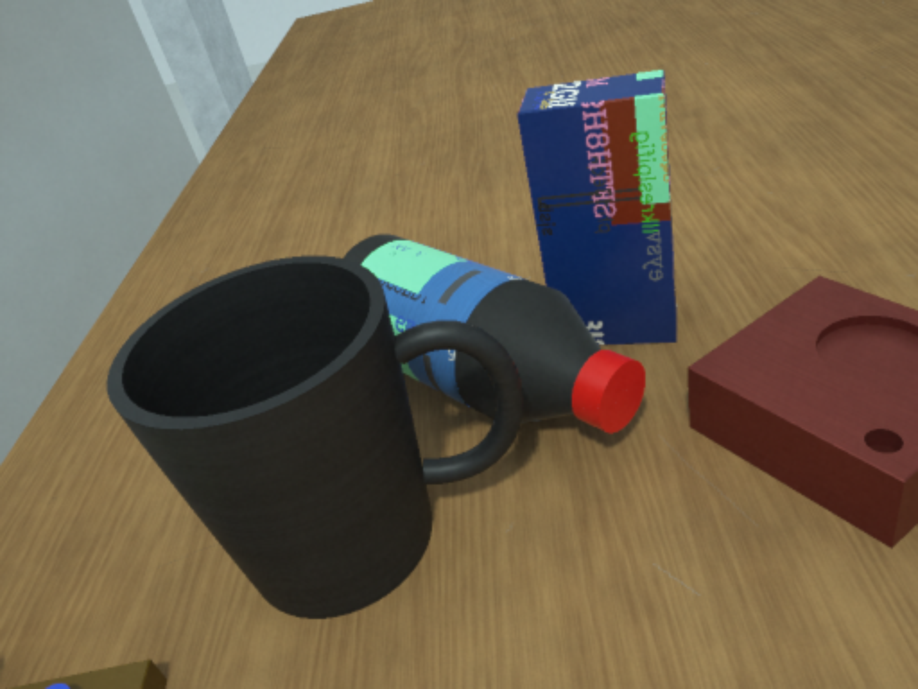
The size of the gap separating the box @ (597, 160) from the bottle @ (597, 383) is 9 mm.
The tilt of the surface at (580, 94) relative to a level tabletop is 0°.
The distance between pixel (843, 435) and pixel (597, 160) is 141 mm.
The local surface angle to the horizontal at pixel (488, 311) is 21°.
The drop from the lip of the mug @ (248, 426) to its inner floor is 102 mm.
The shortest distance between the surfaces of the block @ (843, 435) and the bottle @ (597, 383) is 16 mm.
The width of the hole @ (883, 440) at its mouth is 11 mm.
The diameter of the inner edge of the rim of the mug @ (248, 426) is 83 mm.
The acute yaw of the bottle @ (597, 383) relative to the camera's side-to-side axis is 46°.
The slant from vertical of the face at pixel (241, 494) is 4°.
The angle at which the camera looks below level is 35°.
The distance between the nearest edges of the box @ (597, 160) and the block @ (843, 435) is 42 mm.
